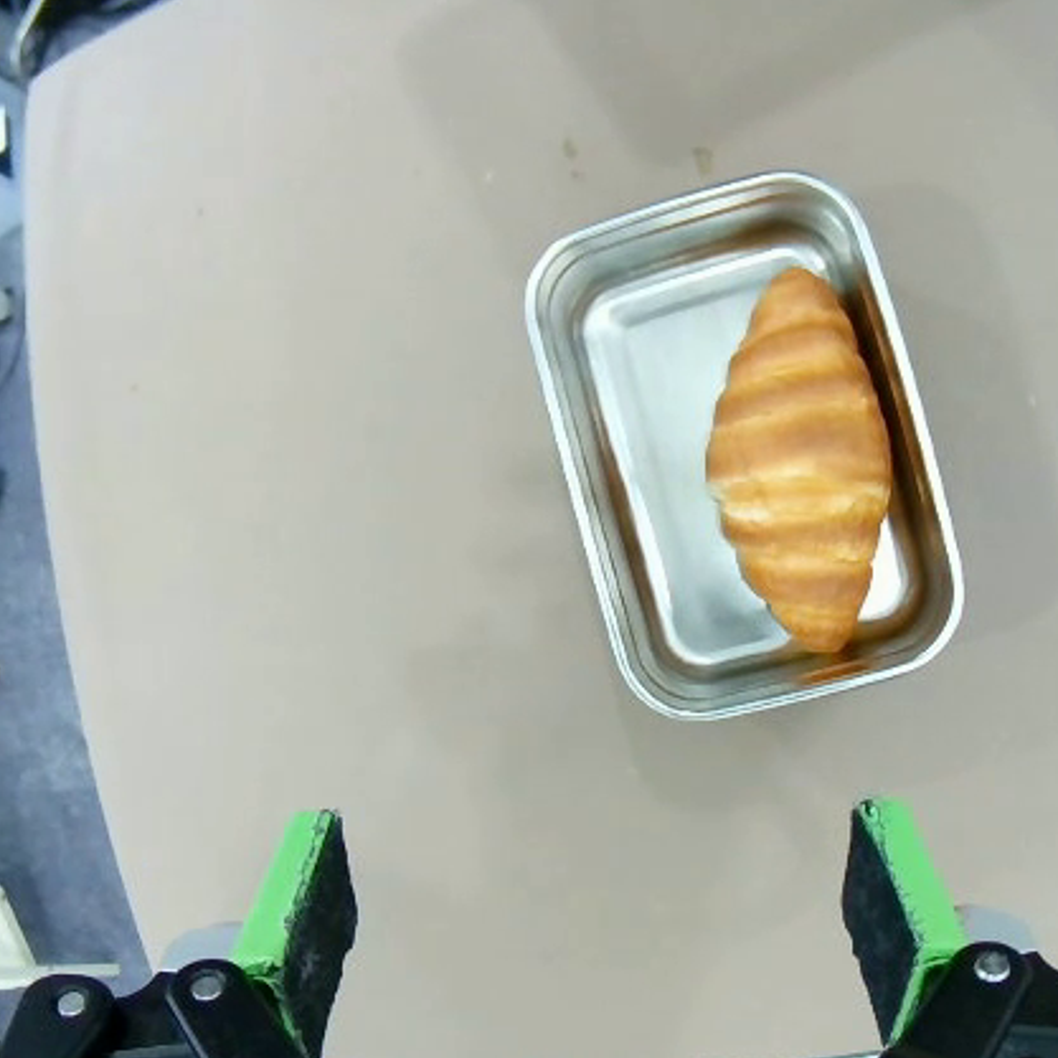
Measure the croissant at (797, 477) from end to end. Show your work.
True span ≈ 14.5 cm
Endpoints: (797, 270), (797, 643)
Span in the image = 643 - 270 = 373 px
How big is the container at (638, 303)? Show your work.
True span ≈ 19.0 cm
Endpoints: (677, 199), (813, 696)
Span in the image = √((813 - 677)² + (696 - 199)²) = 515 px
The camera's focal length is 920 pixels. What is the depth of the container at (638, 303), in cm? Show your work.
Distance = focal length × true span / span in the image = 920 × 19.0 / 515 = 33.9 cm
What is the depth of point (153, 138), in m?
0.424
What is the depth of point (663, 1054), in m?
0.400
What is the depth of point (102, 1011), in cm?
8.6
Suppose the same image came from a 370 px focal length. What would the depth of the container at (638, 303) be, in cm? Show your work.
Distance = focal length × true span / span in the image = 370 × 19.0 / 515 = 13.7 cm
